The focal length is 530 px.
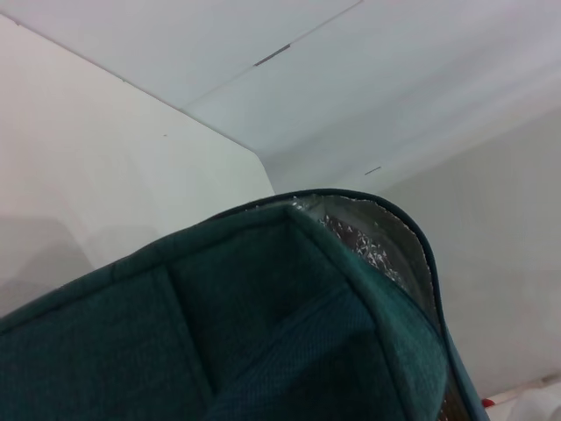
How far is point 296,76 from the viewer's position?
2.120ft

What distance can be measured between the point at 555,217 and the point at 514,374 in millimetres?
466

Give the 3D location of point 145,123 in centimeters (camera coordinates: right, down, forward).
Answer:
(-12.4, -8.6, 51.2)

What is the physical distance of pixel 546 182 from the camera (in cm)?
152.3

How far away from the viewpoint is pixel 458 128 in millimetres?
1236

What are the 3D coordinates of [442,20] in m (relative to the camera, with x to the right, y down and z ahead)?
(0.206, -0.238, 0.666)

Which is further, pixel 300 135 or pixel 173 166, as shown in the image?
pixel 300 135

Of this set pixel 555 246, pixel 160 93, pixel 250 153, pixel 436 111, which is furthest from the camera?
pixel 555 246

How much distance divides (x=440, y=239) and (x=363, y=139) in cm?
70.4

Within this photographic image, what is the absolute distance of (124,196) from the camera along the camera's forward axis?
0.421 meters

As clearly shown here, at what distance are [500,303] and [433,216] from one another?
31.5 cm

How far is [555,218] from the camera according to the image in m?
1.523

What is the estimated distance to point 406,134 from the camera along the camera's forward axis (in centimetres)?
110.0

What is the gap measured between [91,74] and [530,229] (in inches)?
55.43

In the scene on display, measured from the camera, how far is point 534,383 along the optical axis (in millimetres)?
1554

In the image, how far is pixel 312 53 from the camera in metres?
0.610

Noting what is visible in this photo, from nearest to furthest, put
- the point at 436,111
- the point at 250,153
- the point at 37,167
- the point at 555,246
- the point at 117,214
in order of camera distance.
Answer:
the point at 37,167, the point at 117,214, the point at 250,153, the point at 436,111, the point at 555,246

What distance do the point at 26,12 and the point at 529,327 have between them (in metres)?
1.557

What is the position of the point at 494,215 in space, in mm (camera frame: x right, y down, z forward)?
(637, 7, 1559)

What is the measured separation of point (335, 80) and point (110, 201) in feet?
1.301

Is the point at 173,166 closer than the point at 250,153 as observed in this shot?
Yes

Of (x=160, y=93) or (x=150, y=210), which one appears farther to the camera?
(x=160, y=93)

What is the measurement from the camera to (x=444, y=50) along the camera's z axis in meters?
0.759
